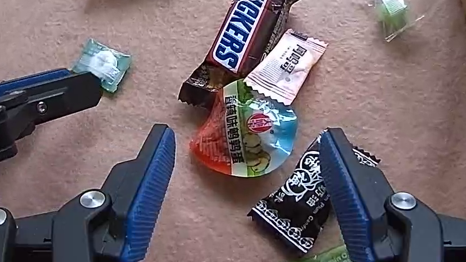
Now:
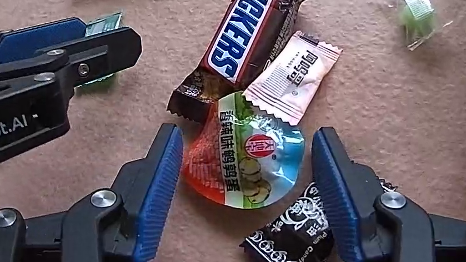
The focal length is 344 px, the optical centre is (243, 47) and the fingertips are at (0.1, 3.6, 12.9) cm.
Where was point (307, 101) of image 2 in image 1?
[298, 86]
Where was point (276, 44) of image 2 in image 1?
[271, 40]
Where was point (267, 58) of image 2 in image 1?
[263, 51]
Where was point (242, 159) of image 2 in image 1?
[245, 134]
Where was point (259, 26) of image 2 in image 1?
[256, 25]
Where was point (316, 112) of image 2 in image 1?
[306, 96]
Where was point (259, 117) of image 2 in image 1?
[258, 100]
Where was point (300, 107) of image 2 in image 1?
[292, 90]
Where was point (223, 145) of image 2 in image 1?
[228, 124]
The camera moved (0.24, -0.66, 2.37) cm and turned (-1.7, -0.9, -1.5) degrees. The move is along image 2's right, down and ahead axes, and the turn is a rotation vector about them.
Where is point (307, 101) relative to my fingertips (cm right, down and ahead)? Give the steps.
Match in image 1: (298, 86)
Lens distortion: small
Without the rotation = (298, 86) rotated by (1.7, 0.9, 1.5) degrees = (302, 77)
Shift in y = 77 - 101 = -24 px
Pixels from centre = 77 - 47 = 30 px
Depth = (focal length × move down - pixels from centre × move ahead) / shift = (344 × (-0.66) - 30 × 2.37) / (-24) = (-227.04 - 71.1) / (-24) = -298.14 / (-24) = 12.4 cm
Right of the camera = (x - centre x) × depth / focal length = (307 - 243) × 12.4 / 344 = 2.3 cm
Down from the camera = (y - centre y) × depth / focal length = (101 - 47) × 12.4 / 344 = 1.9 cm
Offset = (right, down, depth) - fingertips = (2.3, 1.9, 12.4) - (0.1, 3.6, 12.9) = (2.2, -1.7, -0.5) cm
Would closing now pinch that exact spot? maybe
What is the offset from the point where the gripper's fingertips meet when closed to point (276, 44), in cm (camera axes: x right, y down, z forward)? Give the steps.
Match in image 1: (271, 40)
Lens distortion: small
Without the rotation = (271, 40) rotated by (1.7, 0.9, 1.5) degrees = (277, 31)
Shift in y = 31 - 44 = -13 px
Pixels from centre = 31 - 47 = -16 px
Depth = (focal length × move down - pixels from centre × move ahead) / shift = (344 × (-0.66) - (-16) × 2.37) / (-13) = (-227.04 - (-37.92)) / (-13) = -189.12 / (-13) = 14.5 cm
Right of the camera = (x - centre x) × depth / focal length = (276 - 243) × 14.5 / 344 = 1.4 cm
Down from the camera = (y - centre y) × depth / focal length = (44 - 47) × 14.5 / 344 = -0.1 cm
Offset = (right, down, depth) - fingertips = (1.4, -0.1, 14.5) - (0.1, 3.6, 12.9) = (1.3, -3.7, 1.6) cm
Would closing now pinch that exact spot? no
